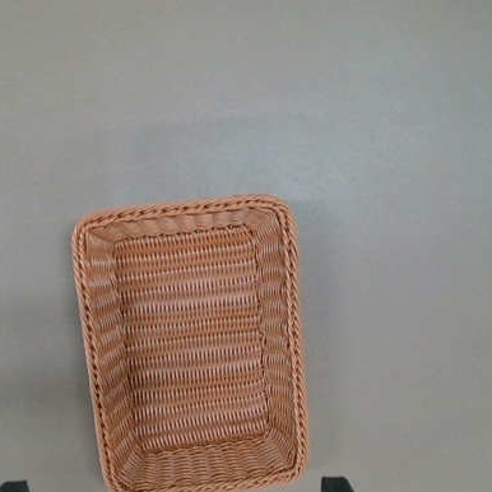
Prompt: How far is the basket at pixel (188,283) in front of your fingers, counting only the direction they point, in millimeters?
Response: 446 millimeters

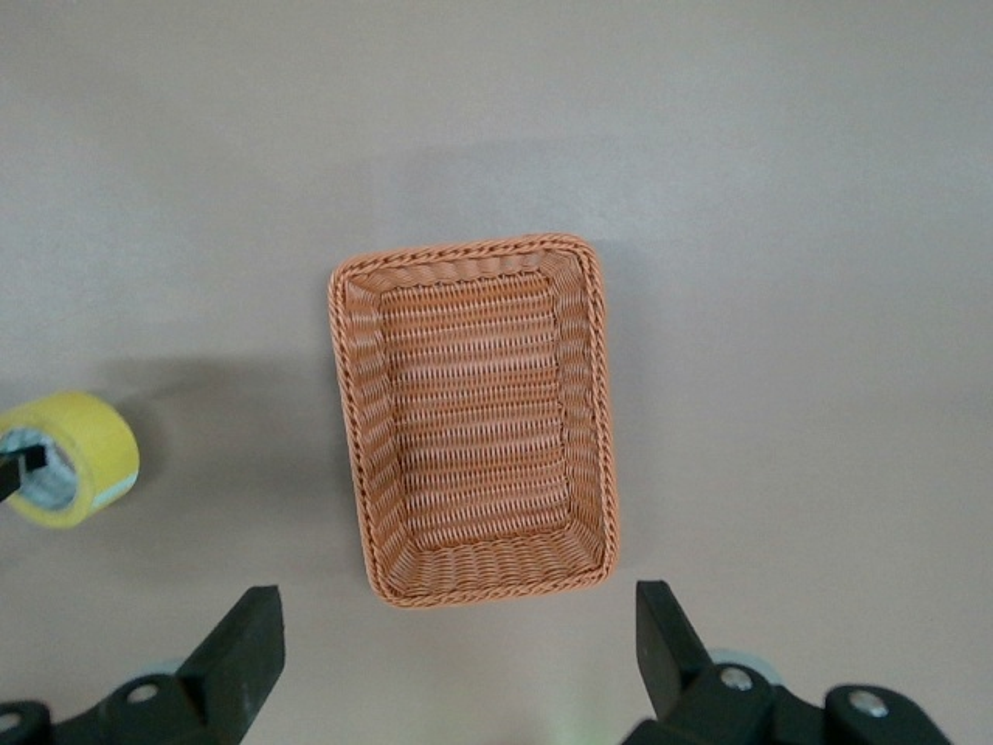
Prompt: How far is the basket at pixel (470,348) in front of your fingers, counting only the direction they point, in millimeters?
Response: 444 millimeters

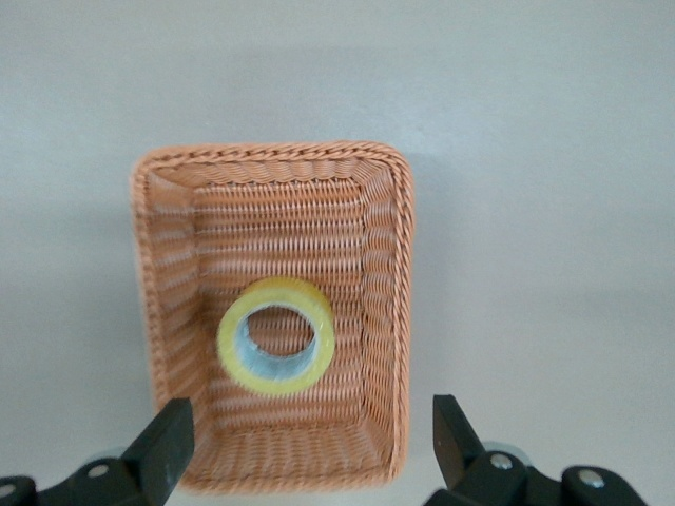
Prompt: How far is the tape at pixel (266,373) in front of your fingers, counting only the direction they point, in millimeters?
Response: 235 millimeters

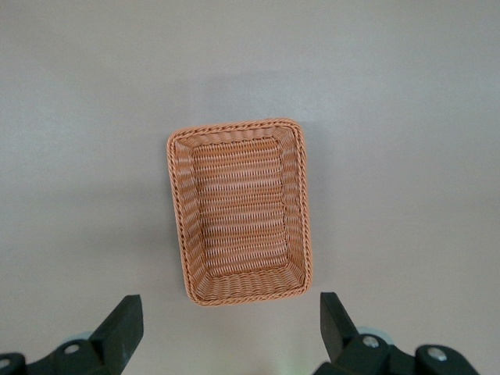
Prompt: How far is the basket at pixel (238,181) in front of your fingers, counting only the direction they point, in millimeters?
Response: 446 millimeters

